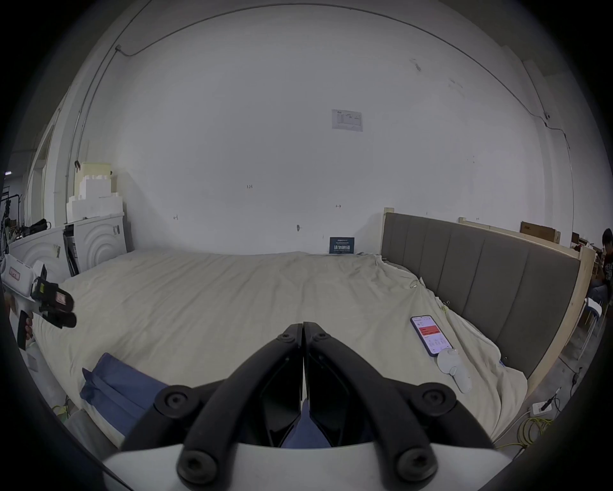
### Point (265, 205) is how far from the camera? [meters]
About 1.195 meters

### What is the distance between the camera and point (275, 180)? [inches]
About 45.7 inches

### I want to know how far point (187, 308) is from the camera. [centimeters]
About 50.6 centimeters

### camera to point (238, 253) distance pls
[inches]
About 49.6 inches

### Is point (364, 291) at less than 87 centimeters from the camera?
Yep

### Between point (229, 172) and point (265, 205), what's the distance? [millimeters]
About 356 millimeters

